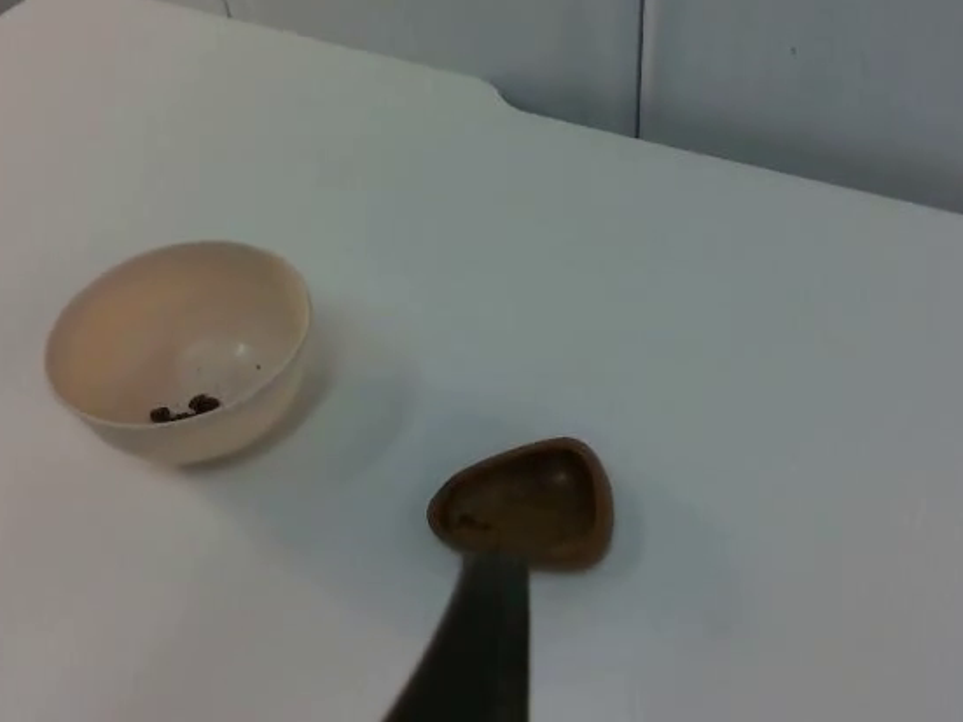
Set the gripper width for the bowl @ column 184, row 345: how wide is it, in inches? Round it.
About 6 in.
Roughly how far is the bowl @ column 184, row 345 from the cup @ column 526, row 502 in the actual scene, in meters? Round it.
About 0.24 m.
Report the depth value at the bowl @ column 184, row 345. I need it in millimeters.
About 659 mm.
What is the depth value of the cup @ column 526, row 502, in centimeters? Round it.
About 56 cm.
